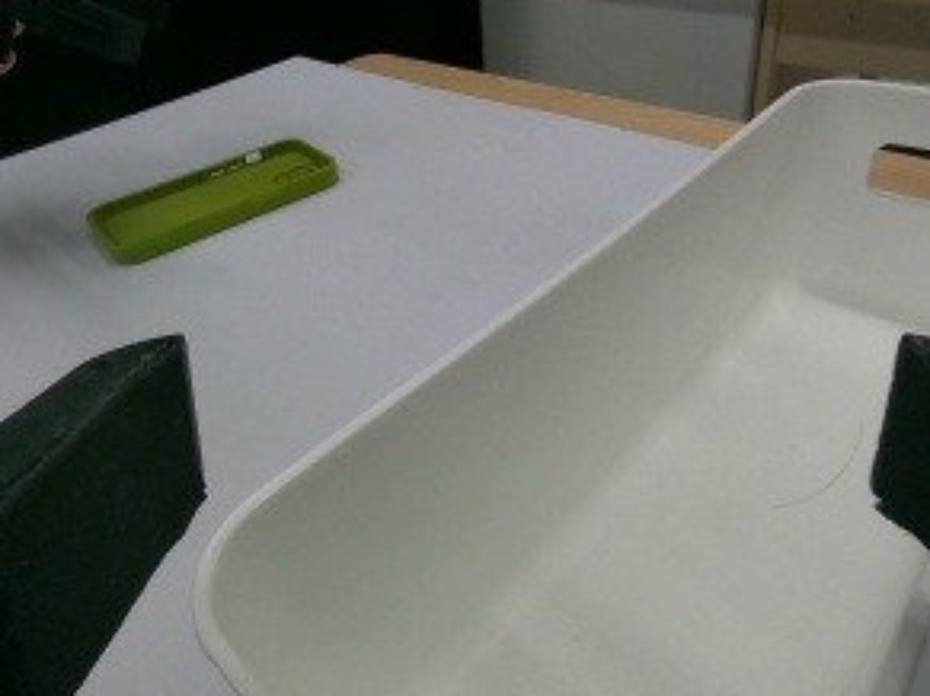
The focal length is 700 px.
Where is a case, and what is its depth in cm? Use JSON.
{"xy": [215, 202], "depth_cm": 45.3}
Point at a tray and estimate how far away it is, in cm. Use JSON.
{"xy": [688, 458], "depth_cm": 23.9}
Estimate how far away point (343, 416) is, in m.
0.28
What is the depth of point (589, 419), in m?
0.21
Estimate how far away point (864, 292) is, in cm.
28.5
